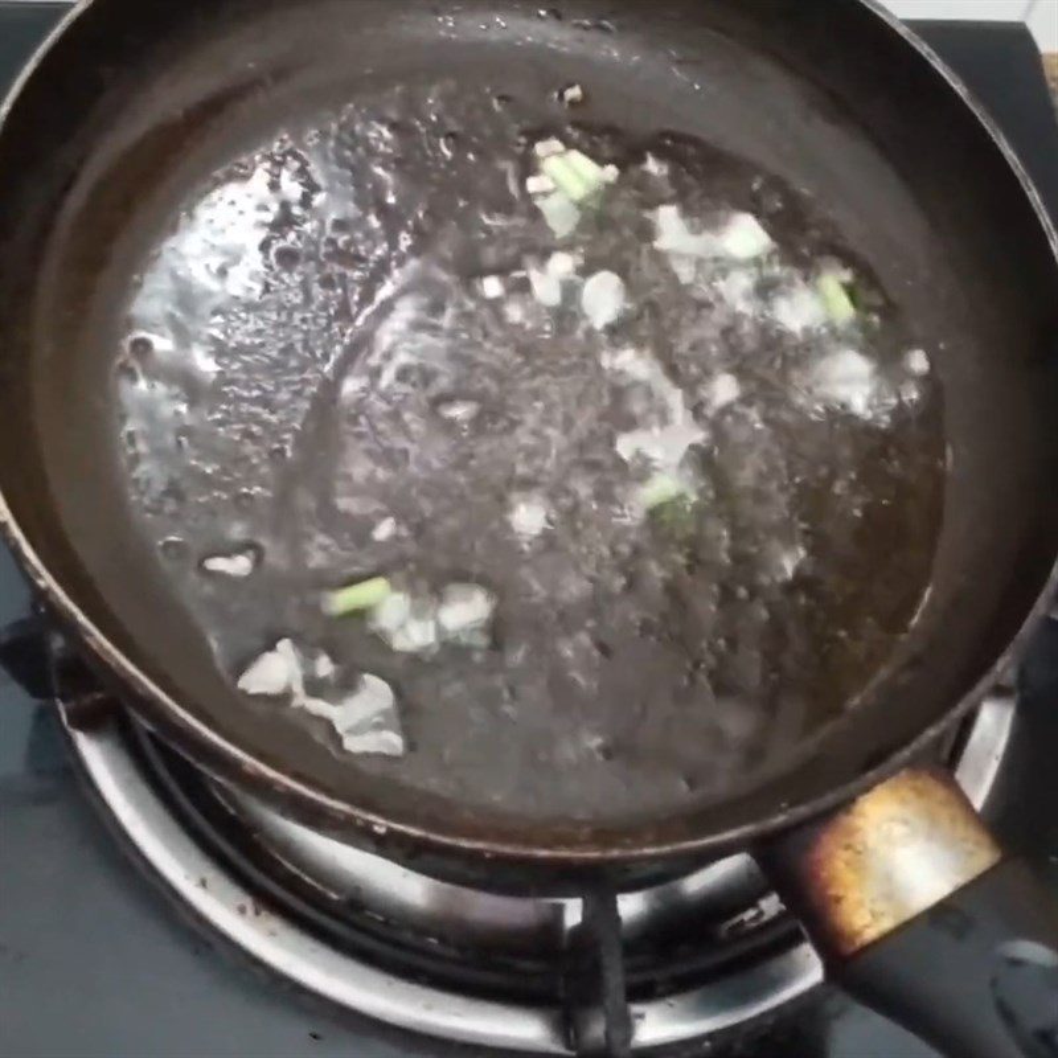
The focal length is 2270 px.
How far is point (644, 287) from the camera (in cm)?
52.0
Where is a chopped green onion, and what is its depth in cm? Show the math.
Pixel: (357, 597)
Edge pixels: (323, 609), (392, 585)
Span in the image = √((392 - 323)² + (609 - 585)²) = 73 px
True span ≈ 1.5 cm
Depth = focal length · true span / span in the image = 2270 · 1.5 / 73 = 46.6 cm
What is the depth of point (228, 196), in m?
0.515
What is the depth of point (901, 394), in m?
0.514
